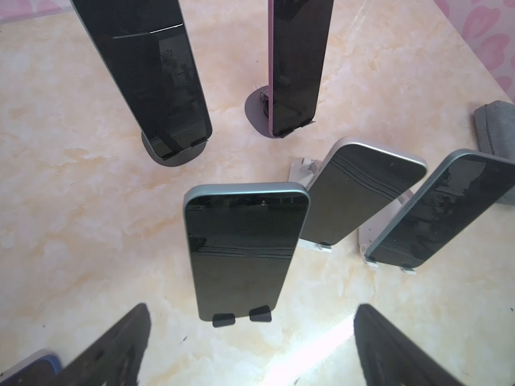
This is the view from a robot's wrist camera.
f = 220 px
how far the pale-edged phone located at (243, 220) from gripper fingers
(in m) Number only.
0.047
